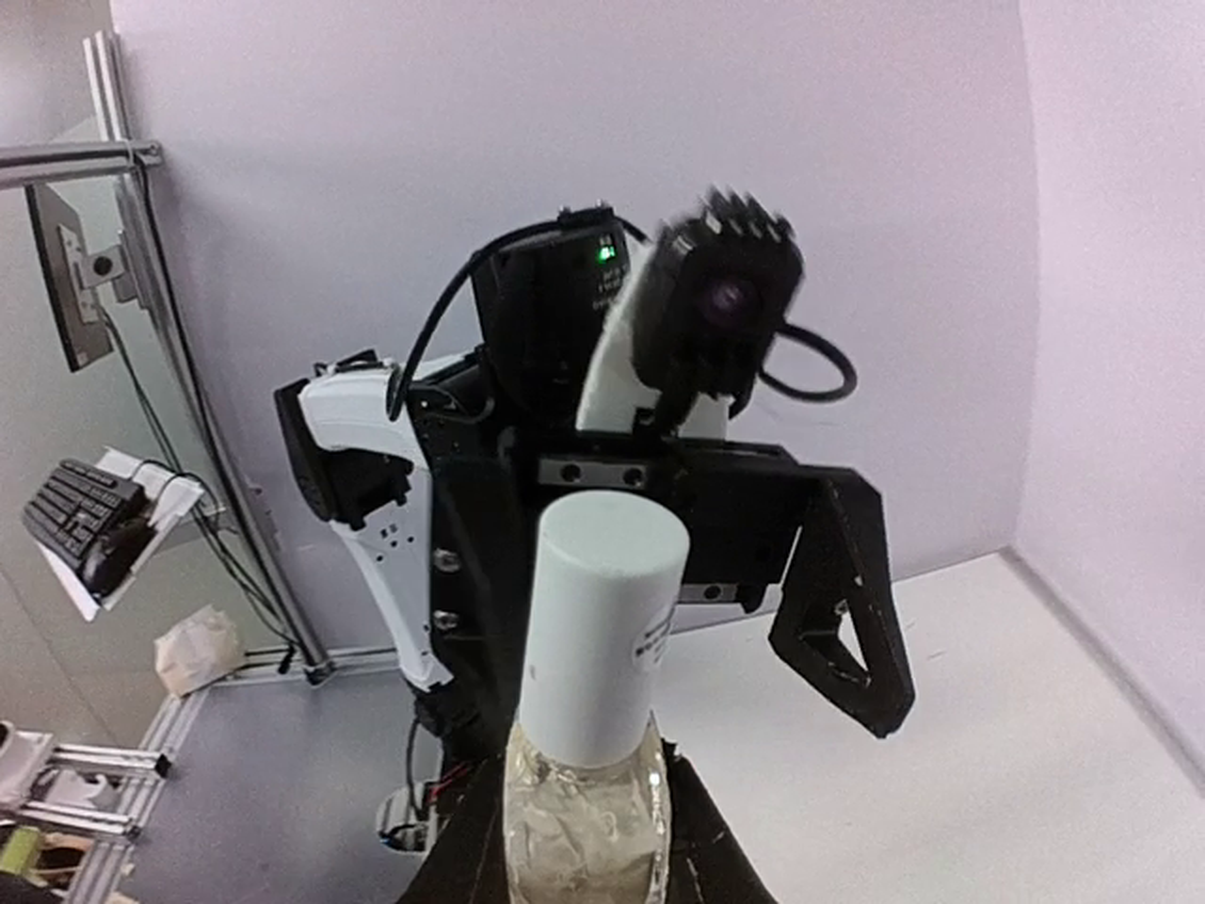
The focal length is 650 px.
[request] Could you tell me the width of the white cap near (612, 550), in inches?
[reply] approx. 0.6 in
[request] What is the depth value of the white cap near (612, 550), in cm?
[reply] approx. 6.9 cm
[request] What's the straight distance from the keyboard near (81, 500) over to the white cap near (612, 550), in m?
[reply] approx. 0.892 m
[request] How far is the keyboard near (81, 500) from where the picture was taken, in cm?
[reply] approx. 66.6 cm
